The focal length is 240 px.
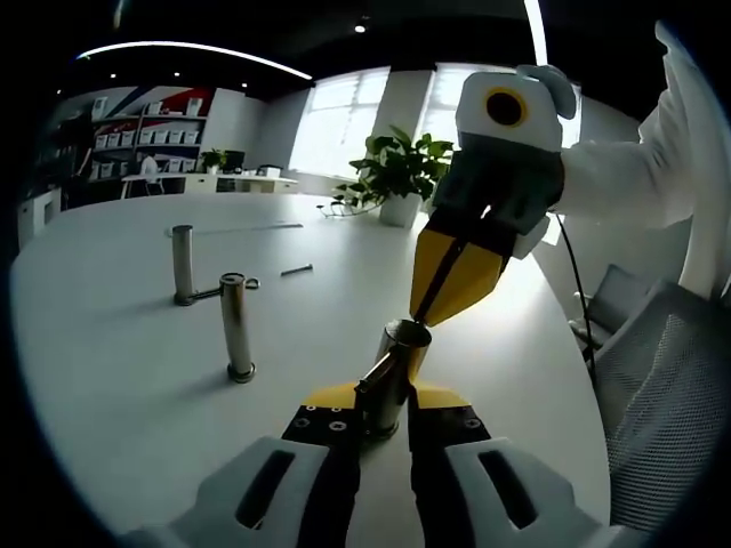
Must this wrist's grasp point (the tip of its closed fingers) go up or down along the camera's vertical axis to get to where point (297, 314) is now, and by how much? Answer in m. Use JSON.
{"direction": "up", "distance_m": 0.027}

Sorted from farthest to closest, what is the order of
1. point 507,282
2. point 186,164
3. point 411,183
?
point 186,164 > point 411,183 > point 507,282

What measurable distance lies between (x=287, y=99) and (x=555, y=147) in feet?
18.258

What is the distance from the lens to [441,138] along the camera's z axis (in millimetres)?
2303

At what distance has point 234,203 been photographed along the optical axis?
1.968ft

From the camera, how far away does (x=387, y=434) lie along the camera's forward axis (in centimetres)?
10.8

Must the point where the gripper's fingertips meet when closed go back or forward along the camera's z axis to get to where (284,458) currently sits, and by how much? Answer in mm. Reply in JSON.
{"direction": "back", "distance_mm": 65}

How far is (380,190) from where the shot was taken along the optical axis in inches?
29.30

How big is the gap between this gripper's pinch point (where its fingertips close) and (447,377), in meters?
0.073

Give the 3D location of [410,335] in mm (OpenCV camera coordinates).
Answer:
(12, 23, 95)

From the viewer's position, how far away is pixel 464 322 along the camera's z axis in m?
0.262

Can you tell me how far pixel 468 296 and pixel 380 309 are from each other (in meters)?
0.143

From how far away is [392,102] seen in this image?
2.469 m

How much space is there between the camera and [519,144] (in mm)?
120

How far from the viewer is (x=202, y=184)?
2027 millimetres

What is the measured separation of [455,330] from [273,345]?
175 millimetres

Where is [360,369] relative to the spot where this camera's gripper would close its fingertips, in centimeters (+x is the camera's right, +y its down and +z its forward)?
(-1.7, 0.4, 4.2)

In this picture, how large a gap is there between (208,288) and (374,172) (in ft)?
2.259

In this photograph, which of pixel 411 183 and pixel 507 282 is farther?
pixel 411 183

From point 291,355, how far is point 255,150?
6024 mm

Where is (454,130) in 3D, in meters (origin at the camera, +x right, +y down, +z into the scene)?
(0.800, -1.609, 2.201)

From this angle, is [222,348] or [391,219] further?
[391,219]

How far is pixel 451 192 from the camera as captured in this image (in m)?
0.144

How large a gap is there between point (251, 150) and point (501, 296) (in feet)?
19.754

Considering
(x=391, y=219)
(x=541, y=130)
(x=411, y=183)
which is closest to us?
(x=541, y=130)

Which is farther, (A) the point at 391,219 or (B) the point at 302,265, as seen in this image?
(A) the point at 391,219

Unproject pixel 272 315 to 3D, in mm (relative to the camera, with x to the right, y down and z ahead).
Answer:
(-90, 31, 186)
